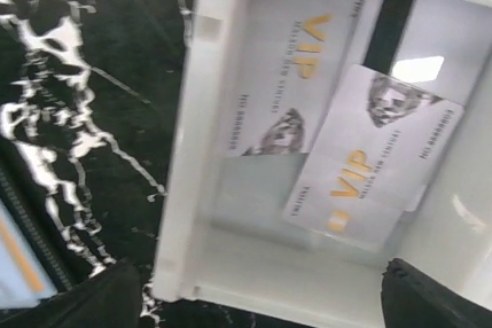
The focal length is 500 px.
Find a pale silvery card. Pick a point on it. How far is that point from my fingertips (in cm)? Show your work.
Where the fingertips would meet: pixel (259, 268), depth ≈ 14.9 cm
Pale silvery card: pixel (391, 122), depth ≈ 22.0 cm
Ahead = object depth - fingertip depth = 22.0 - 14.9 = 7.1 cm
Right of the fingertips ≈ 5.8 cm
Down from the fingertips ≈ -5.6 cm
Distance = √(ahead² + right² + down²) = √(7.1² + 5.8² + (-5.6)²) = 10.7 cm
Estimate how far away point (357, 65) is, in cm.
20.9
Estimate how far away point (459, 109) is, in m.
0.21
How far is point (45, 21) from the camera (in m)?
0.22
